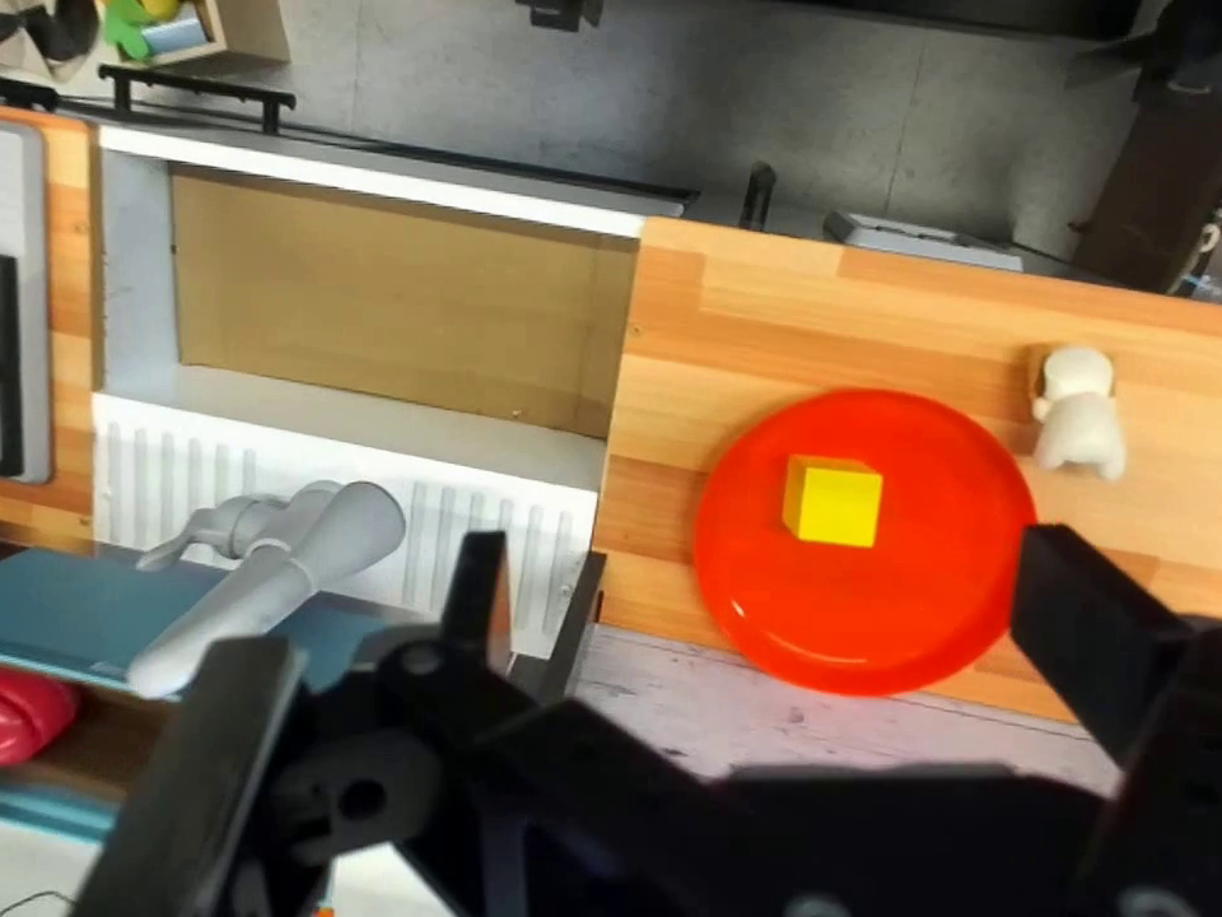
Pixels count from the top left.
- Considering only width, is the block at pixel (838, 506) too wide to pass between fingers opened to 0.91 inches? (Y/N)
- Y
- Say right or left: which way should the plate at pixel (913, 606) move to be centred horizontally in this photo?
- Left
